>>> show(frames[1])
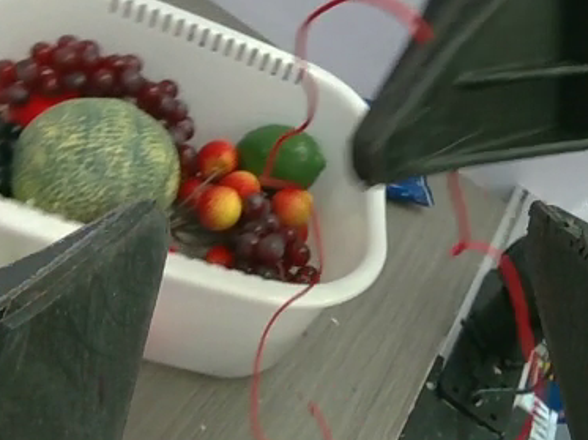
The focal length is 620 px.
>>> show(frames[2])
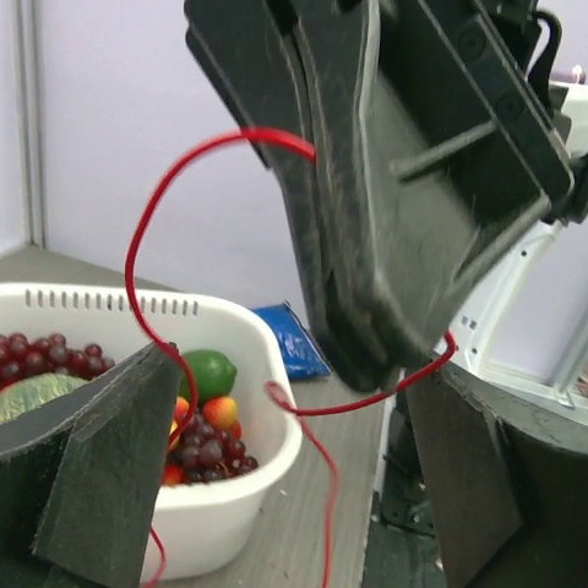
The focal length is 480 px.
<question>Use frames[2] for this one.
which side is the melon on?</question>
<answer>left</answer>
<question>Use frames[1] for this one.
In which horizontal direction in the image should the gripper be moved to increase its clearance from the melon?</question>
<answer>right</answer>
